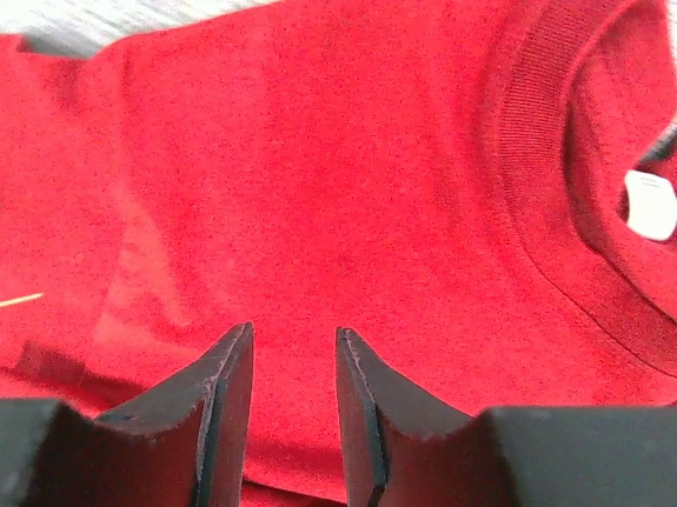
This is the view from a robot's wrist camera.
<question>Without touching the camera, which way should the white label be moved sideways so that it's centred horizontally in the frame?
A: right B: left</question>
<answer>B</answer>
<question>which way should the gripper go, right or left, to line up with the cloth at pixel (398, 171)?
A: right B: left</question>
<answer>A</answer>
